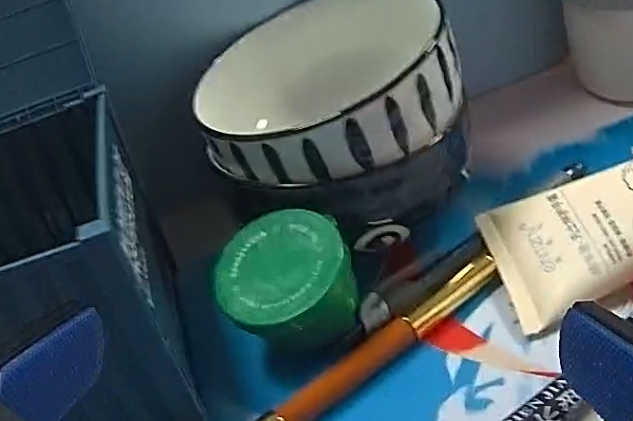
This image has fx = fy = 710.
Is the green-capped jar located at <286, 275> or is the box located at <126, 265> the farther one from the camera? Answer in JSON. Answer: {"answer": "green-capped jar"}
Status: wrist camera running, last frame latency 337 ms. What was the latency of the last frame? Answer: The last frame latency was 337 ms.
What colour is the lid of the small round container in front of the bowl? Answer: The lid is green.
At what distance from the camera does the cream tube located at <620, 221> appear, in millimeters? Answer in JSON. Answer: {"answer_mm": 239}
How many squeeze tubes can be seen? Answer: Just one.
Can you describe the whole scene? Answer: A bowl with a striped rim sits at the back of a surface with a blue printed covering, with a small green container in front of it. A brown and gold pen-like stick and a cream tube lie to the right, and a dark open-topped box stands on the left. Two blue gripper tips show at the lower edges of the view.
